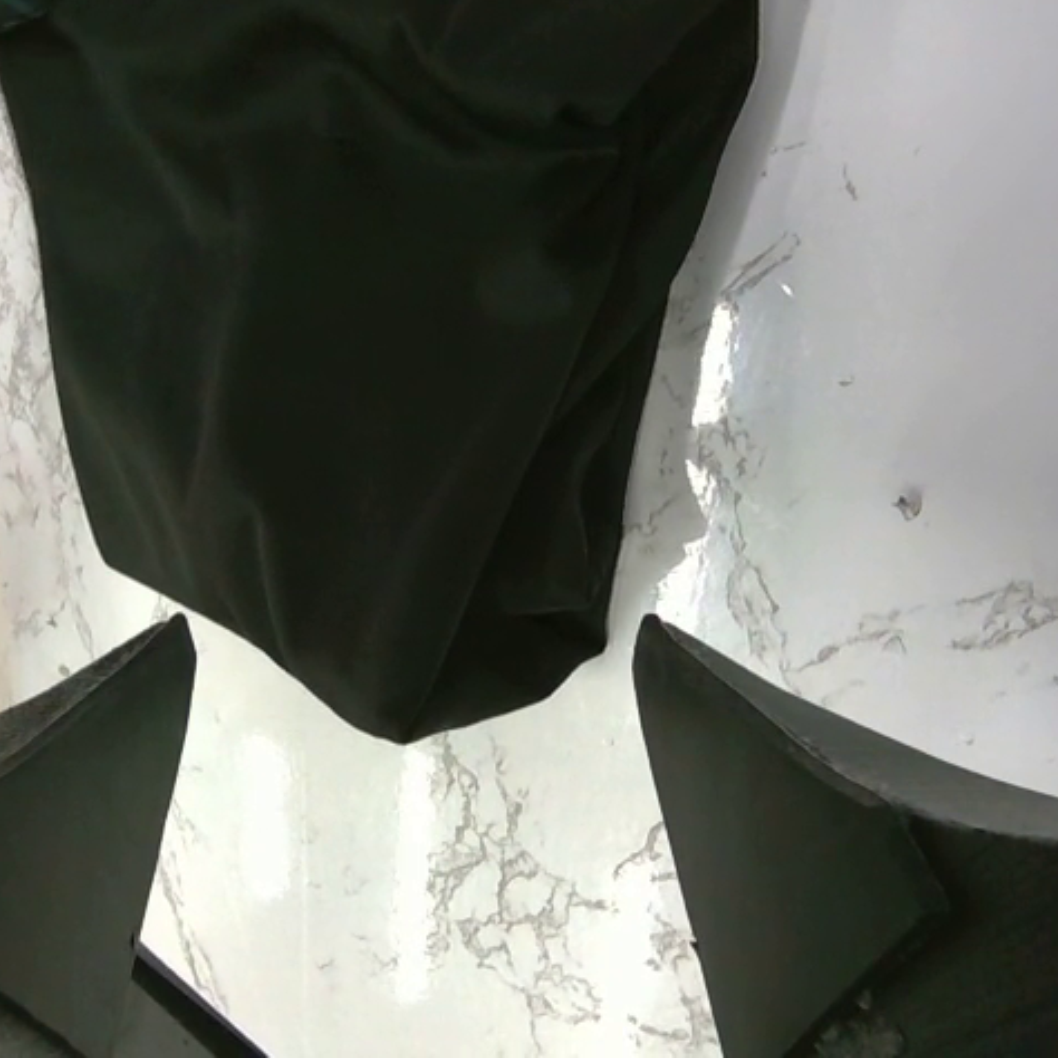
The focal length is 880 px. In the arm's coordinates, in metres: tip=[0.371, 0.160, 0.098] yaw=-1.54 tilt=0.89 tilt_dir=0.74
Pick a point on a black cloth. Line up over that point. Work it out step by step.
Black cloth: at (369, 231)
Where the gripper would land: (594, 562)
Gap right in the image ≈ -0.056 m
Gap up in the image ≈ 0.075 m
Image right, in the arm's axes = (cos(yaw), sin(yaw)) = (cos(-1.54), sin(-1.54)) = (0.031, -1.000)
Image up, in the arm's axes = (-sin(yaw), cos(yaw)) = (1.000, 0.031)
Move = gap right × image right + gap up × image up = -0.056 × (0.031, -1.000) + 0.075 × (1.000, 0.031) = (0.073, 0.058) m
New position = tip + move = (0.371, 0.160) + (0.073, 0.058) = (0.444, 0.218) m
Distance to move = √(0.073² + 0.058²) = 0.093 m
Already lined up (within 0.02 m)? 0.093 ≥ 0.02, so no
